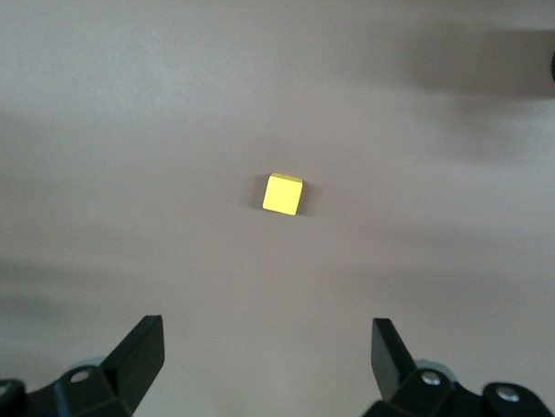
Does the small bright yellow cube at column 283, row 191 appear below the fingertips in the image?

No.

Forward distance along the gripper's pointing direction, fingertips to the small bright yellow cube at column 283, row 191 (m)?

It's 0.361 metres.

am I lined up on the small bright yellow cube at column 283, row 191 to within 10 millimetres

No.

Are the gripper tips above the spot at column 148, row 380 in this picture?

Yes.

